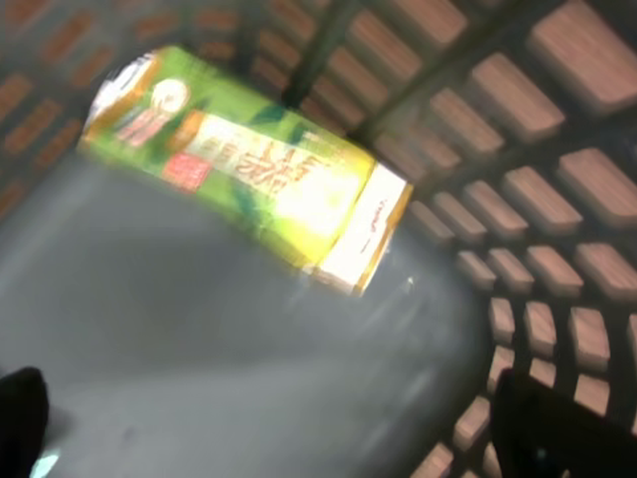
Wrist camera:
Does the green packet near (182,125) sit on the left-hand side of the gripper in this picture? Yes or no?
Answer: yes
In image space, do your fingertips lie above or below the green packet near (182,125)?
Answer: In the camera image, the fingertips are below the green packet near (182,125).
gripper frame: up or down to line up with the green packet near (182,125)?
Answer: To aim directly at the green packet near (182,125), the end effector must shift, in its own frame, up.
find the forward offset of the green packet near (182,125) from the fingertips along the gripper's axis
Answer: Projected onto the approach axis, the distance from the fingertips to the green packet near (182,125) comes to 0.118 m.
